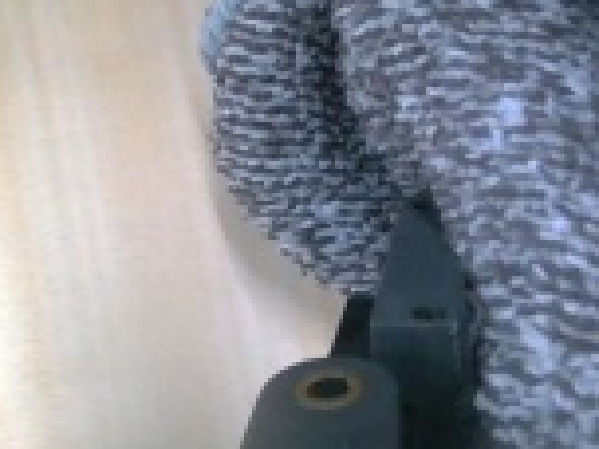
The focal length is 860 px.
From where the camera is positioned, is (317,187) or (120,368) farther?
(120,368)

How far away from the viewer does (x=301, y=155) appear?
10.1cm

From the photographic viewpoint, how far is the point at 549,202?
0.074 meters

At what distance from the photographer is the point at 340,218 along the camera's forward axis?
103 millimetres

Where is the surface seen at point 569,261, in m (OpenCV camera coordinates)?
(0.023, 0.003, 0.072)

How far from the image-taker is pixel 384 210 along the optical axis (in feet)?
0.331

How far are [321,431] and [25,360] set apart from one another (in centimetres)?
8.7

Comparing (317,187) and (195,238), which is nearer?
(317,187)

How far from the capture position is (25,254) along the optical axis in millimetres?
149

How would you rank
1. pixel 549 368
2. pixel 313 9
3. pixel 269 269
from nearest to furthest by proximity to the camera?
1. pixel 549 368
2. pixel 313 9
3. pixel 269 269

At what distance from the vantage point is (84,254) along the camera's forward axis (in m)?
0.146

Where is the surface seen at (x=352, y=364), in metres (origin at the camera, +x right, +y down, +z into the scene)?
(0.005, 0.012, 0.072)

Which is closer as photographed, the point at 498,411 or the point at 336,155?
the point at 498,411

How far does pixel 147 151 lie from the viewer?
15.0 centimetres

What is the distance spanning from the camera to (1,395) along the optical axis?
14.0 centimetres

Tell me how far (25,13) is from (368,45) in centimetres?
10.2

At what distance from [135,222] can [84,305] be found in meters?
0.015

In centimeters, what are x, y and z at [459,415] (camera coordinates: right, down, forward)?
(1.3, 1.6, 7.2)

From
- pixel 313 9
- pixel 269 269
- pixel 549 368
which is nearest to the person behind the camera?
pixel 549 368

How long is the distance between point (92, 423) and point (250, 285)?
0.096ft

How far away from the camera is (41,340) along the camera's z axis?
0.142m
